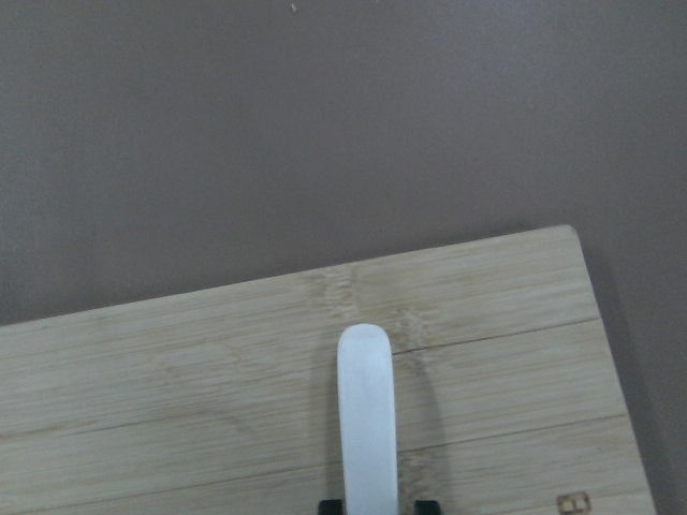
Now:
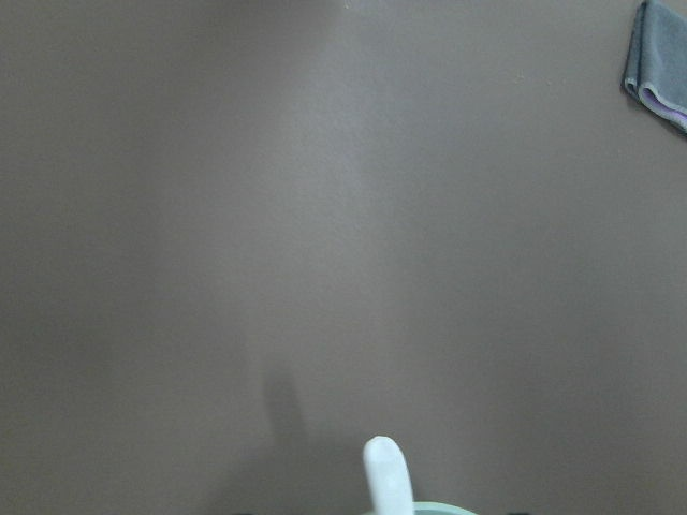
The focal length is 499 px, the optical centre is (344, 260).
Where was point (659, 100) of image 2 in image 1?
out of view
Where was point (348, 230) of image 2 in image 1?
out of view
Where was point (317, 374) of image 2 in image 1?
out of view
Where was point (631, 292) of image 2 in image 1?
out of view
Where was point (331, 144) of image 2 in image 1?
out of view
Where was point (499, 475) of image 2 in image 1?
out of view
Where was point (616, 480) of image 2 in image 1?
out of view
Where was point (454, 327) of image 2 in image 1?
out of view
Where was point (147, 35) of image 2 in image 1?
out of view
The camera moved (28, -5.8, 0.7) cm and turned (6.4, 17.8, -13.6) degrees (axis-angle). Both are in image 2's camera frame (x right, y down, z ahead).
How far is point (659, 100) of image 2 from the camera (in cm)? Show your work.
In image 1: out of view, so can't triangulate
Depth: about 42.7 cm
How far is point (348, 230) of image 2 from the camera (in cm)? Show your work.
In image 1: out of view, so can't triangulate
Depth: about 31.1 cm
